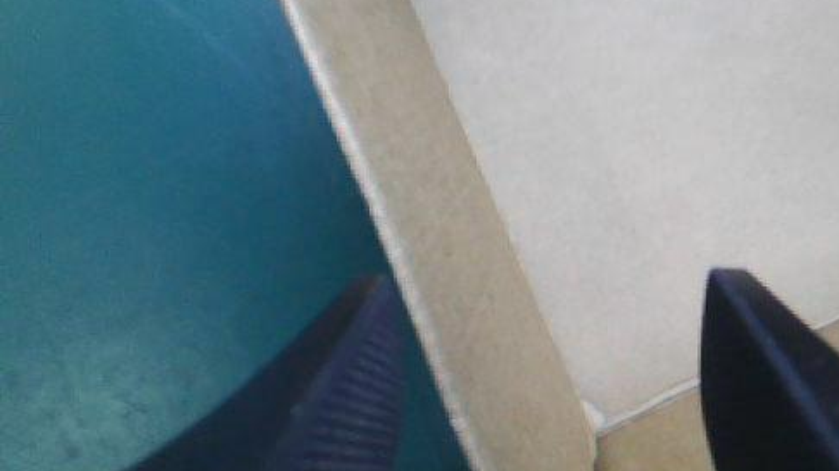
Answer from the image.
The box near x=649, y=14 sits 16 centimeters from the gripper's fingertips.
